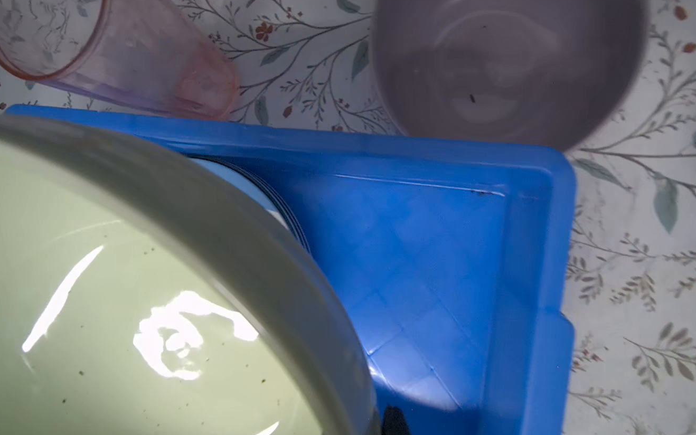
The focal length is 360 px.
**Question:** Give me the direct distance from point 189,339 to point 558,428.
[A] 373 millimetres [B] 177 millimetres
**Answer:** [B] 177 millimetres

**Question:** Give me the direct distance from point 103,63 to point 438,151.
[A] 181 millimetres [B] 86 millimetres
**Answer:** [A] 181 millimetres

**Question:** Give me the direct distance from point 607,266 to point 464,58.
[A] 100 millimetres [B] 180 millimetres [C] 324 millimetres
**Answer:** [B] 180 millimetres

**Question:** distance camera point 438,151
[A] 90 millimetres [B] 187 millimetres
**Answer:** [B] 187 millimetres

